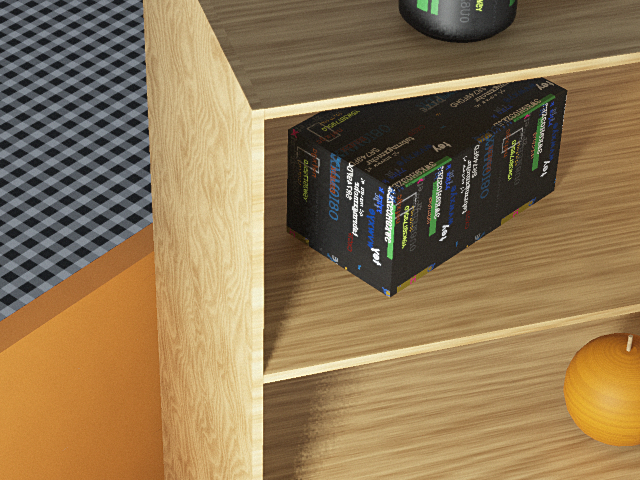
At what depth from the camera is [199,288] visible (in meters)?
0.919

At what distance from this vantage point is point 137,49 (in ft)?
9.600

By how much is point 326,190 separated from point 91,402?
0.893ft

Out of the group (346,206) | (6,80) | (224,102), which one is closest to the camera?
(224,102)

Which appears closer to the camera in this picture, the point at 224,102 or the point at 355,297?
the point at 224,102

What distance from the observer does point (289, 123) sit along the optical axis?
99.0cm

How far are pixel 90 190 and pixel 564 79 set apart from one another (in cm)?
165.5

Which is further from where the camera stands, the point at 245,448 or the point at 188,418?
the point at 188,418

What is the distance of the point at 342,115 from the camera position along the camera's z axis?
88.0cm

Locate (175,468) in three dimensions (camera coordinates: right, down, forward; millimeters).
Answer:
(-91, 144, 1108)

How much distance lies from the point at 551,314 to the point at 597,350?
13.0 centimetres

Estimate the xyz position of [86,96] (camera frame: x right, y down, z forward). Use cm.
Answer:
(-37.4, -23.0, 281.2)

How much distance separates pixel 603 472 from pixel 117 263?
30.7 cm

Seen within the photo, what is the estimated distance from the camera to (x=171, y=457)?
1.117m

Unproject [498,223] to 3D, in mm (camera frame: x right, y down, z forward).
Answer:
(93, -9, 916)

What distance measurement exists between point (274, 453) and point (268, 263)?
0.151m

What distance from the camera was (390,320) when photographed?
858 millimetres

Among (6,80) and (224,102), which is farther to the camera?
(6,80)

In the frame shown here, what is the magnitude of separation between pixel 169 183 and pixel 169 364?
150mm

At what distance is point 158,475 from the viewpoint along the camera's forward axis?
1.163 meters

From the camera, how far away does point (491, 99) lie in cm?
89.4

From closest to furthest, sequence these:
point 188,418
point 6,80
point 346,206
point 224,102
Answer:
point 224,102 → point 346,206 → point 188,418 → point 6,80

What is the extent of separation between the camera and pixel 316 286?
0.877 meters
